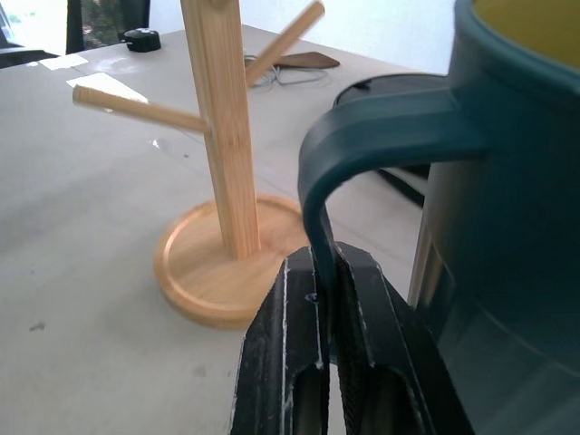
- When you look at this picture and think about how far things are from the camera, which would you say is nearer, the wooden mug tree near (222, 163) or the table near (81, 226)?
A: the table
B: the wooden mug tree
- B
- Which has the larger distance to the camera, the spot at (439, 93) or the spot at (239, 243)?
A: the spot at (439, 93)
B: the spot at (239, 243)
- B
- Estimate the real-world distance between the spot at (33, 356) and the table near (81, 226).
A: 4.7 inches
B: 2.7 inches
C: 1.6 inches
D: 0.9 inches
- A
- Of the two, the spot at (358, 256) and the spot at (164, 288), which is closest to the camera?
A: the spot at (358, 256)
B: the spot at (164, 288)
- A
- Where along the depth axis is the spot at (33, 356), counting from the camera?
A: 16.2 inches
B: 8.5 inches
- B
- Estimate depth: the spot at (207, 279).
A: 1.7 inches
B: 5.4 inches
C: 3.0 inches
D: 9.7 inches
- D
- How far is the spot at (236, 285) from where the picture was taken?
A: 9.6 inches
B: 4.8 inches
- A
